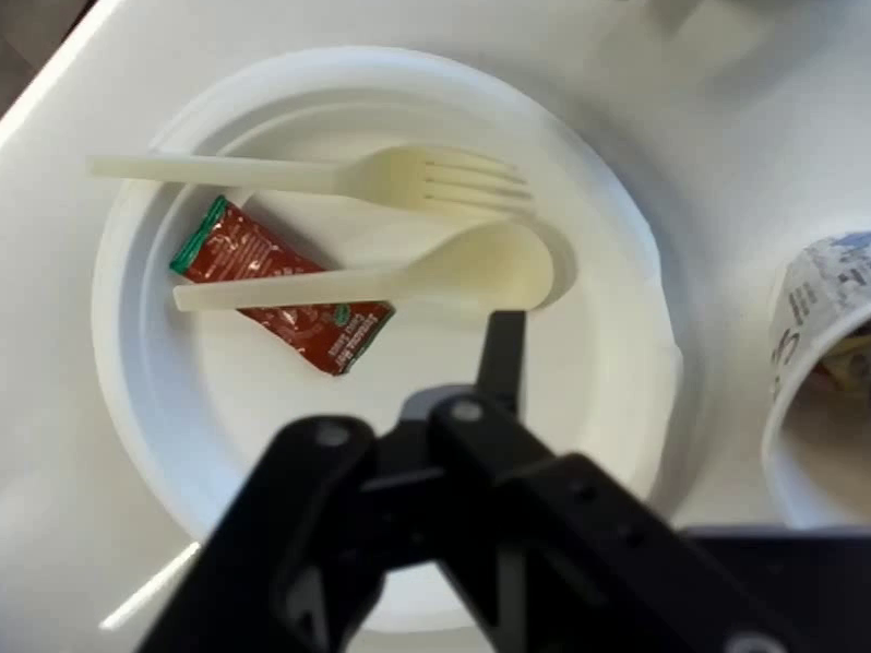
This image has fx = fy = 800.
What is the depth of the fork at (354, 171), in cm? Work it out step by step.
Actual span: about 13.4 cm
Edges: (147, 155), (526, 186)
Span in pixels = sqrt((526 - 147)^2 + (186 - 155)^2) = 380 px
Depth = focal length * actual span / span in pixels = 800 * 13.4 / 380 = 28.2 cm
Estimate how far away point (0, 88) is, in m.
1.259
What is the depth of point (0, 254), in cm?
32.6
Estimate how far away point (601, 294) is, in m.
0.288
